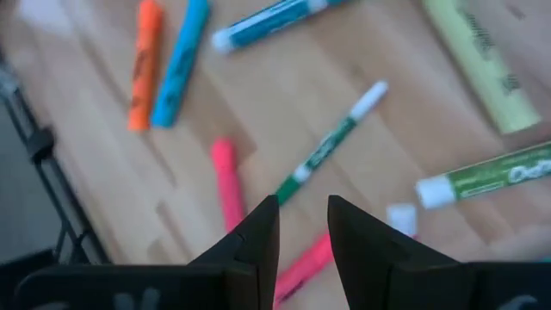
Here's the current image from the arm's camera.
lateral correction for the pink marker at [228, 182]: left by 5.0 cm
